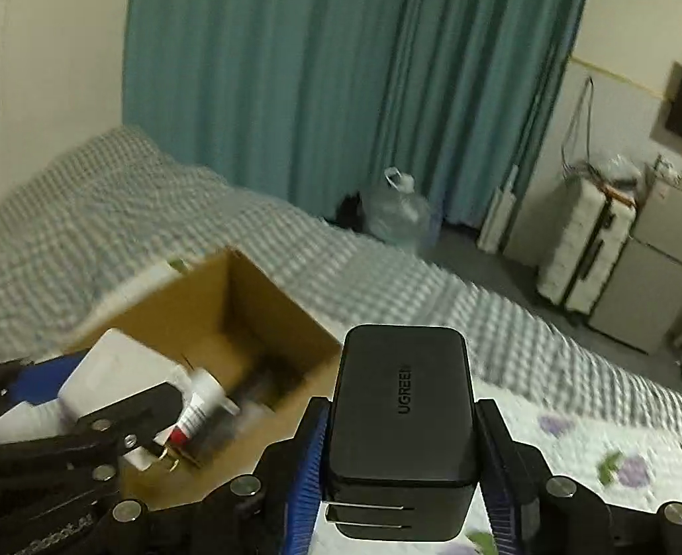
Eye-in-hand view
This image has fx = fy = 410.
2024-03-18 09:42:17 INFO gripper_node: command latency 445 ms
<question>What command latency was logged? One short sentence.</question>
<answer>The logged command latency was 445 ms.</answer>
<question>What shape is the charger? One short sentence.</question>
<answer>The charger is a rectangular block with rounded edges.</answer>
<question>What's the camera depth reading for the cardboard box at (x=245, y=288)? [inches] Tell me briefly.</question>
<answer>Approximately 17.0 in.</answer>
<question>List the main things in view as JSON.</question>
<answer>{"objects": ["charger", "gripper", "cardboard box", "bed", "checked bedding", "flowered quilt", "curtain", "water jug", "suitcase"]}</answer>
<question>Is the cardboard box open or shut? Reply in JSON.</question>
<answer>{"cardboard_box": "open"}</answer>
